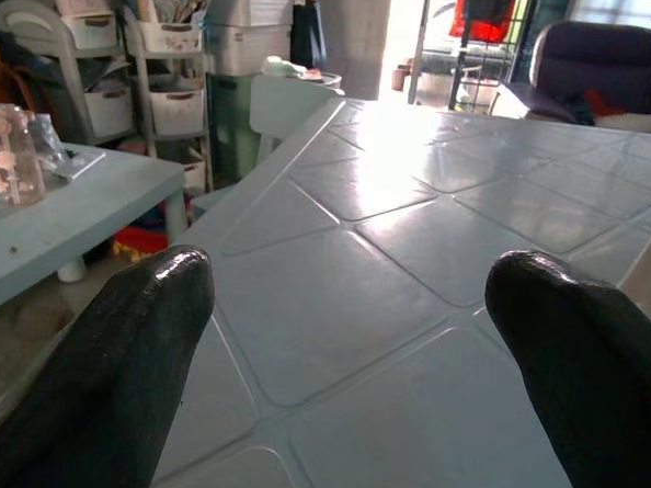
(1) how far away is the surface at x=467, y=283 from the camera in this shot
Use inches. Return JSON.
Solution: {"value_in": 9.7}
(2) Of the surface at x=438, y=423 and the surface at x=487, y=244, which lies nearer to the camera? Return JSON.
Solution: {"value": "surface at x=438, y=423"}
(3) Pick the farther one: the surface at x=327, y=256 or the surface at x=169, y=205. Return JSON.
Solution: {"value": "surface at x=169, y=205"}
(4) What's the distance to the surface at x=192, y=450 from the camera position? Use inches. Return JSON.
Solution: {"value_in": 5.6}
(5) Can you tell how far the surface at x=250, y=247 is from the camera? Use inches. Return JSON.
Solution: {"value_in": 10.5}
